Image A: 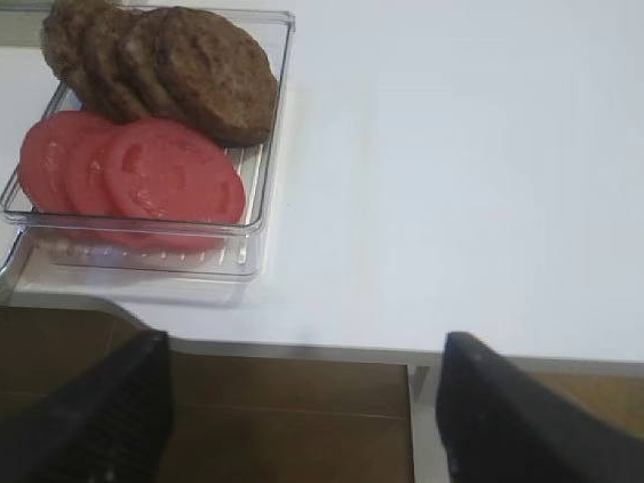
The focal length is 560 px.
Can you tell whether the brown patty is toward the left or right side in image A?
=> Left
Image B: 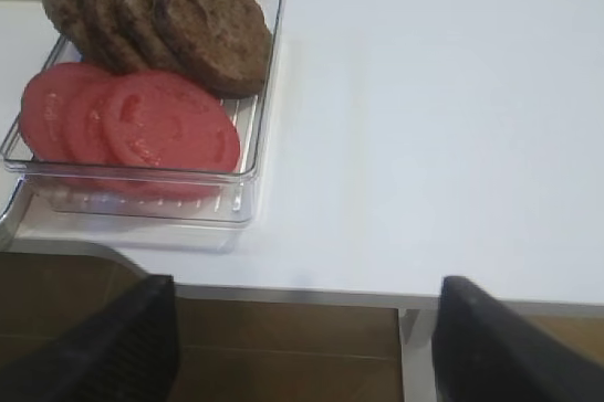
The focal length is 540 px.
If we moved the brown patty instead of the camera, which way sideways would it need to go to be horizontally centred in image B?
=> Right
